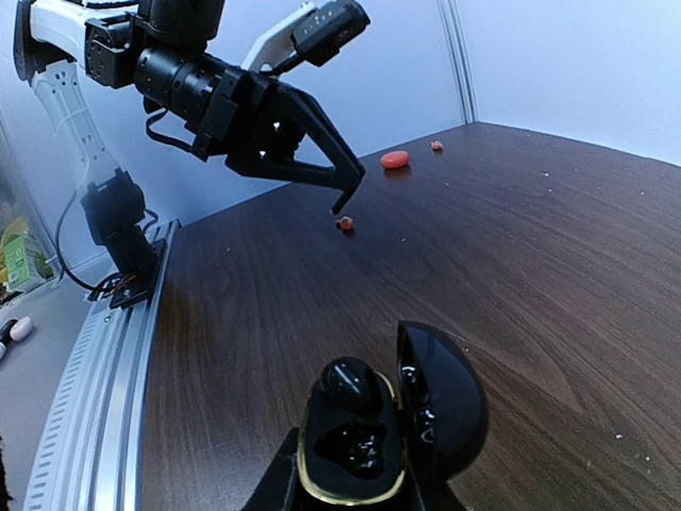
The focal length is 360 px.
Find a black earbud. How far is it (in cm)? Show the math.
Location: (348, 382)
Endpoints: (320, 385), (379, 385)
Size in pixels = 379 - 320 = 59 px
Actual size ≈ 1.4 cm
Depth = focal length * actual size / size in pixels = 360 * 1.4 / 59 = 8.5 cm
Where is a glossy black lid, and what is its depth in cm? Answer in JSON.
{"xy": [441, 388], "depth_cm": 7.5}
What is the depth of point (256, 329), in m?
0.310
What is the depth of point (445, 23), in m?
0.713
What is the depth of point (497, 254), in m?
0.312
